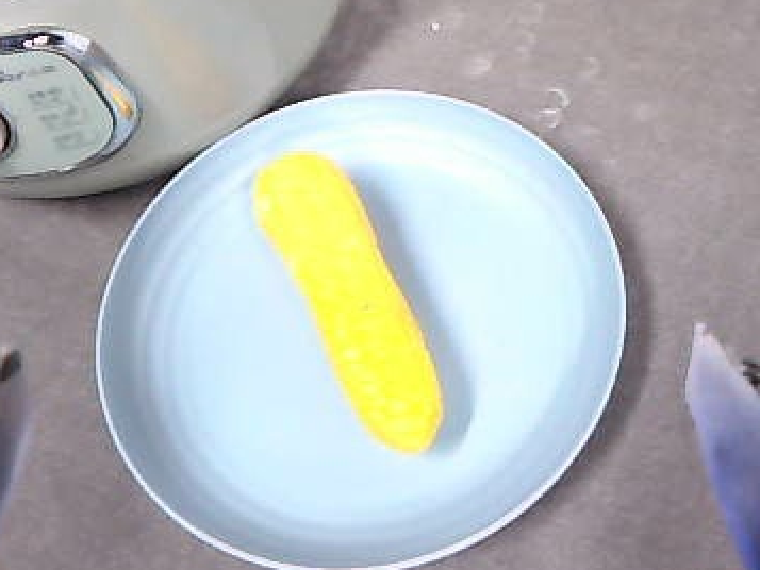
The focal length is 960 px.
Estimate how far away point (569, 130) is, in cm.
41.9
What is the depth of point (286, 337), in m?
0.378
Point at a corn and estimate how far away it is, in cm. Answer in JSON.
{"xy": [311, 213], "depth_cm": 36.7}
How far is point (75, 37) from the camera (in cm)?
34.6
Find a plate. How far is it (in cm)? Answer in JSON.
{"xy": [235, 428], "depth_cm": 35.9}
